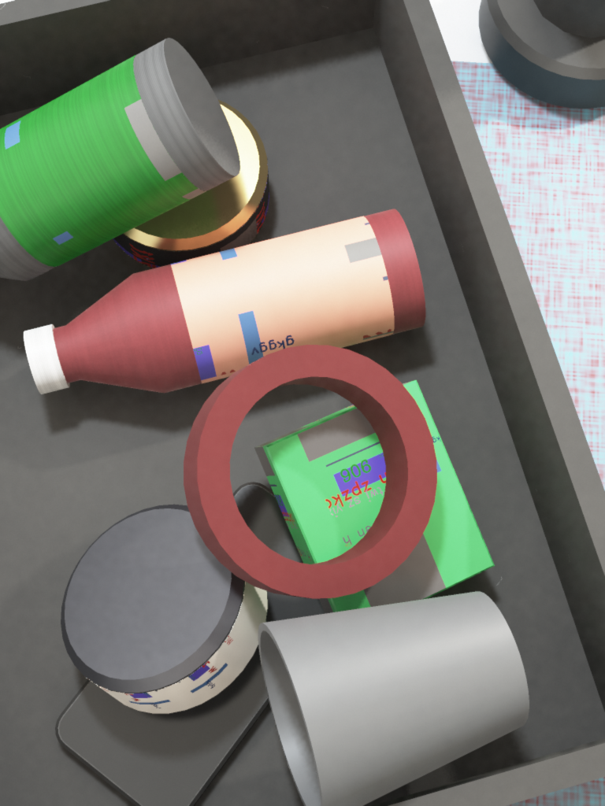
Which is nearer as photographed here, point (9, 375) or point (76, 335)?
point (76, 335)

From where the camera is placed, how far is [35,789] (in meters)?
0.54

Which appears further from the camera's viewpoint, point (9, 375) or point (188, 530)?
point (9, 375)

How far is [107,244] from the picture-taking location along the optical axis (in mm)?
614

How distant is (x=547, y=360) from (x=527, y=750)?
0.17 m

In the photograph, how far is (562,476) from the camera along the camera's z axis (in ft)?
1.69

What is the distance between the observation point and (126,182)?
1.705 feet

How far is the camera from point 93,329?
55.0 centimetres

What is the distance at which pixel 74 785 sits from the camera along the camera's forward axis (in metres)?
0.54

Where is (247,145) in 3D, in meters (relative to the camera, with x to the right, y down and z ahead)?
(-0.026, -0.124, 0.592)

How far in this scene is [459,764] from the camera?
53.9cm

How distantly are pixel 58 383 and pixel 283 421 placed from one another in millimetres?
107

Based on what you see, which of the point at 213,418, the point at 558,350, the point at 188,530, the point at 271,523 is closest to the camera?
the point at 213,418

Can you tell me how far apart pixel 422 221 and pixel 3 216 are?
0.687 feet

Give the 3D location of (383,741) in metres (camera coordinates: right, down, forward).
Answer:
(0.029, 0.122, 0.443)

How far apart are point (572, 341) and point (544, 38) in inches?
6.01

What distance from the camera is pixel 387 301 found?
0.55 m
